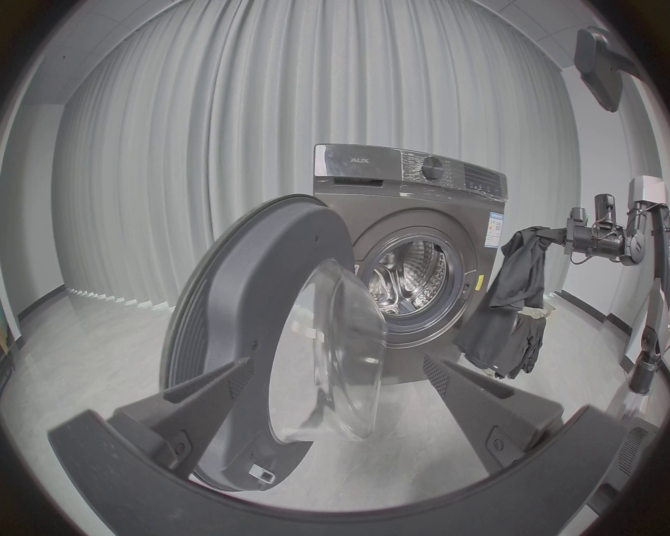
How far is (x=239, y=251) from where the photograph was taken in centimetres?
12.2

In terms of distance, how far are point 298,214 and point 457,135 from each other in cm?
120.8

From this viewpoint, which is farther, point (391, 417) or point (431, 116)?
point (431, 116)

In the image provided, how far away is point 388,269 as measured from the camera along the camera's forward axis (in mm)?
808

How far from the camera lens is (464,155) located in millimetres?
884

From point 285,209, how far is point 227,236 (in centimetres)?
6.3

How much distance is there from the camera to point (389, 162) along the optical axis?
393 mm

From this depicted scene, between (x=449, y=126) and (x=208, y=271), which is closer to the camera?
(x=208, y=271)

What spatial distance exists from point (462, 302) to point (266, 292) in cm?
64.4

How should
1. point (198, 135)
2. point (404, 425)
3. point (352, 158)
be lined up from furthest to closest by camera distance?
1. point (198, 135)
2. point (404, 425)
3. point (352, 158)

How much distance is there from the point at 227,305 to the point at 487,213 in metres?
0.650

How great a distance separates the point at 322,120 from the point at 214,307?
40.82 inches

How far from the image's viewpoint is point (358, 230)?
1.490ft

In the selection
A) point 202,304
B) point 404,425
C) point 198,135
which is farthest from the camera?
point 198,135

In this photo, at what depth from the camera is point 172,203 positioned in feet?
2.717

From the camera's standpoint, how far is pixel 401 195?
0.422 meters

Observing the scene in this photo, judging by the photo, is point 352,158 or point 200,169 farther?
point 200,169

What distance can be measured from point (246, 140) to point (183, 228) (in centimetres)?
63.8

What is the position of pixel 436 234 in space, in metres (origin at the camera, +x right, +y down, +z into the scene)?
(0.287, -0.094, 0.466)

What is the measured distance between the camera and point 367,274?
50.0cm

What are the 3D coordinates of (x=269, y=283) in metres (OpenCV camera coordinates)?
(-0.049, 0.012, 0.133)

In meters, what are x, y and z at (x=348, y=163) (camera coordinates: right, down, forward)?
(0.034, -0.249, 0.393)

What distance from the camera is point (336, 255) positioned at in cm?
29.1
